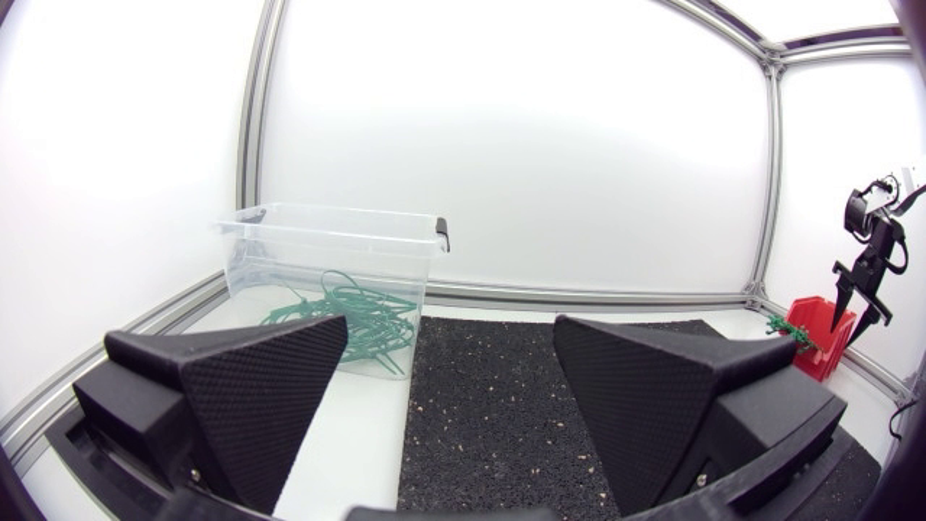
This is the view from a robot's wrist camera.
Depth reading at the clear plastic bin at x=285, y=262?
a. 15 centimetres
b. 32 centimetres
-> b
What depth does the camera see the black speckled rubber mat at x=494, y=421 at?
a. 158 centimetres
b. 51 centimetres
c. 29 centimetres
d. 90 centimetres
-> c
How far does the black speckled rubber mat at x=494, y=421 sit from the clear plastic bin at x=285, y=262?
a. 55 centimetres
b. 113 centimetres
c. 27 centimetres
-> c
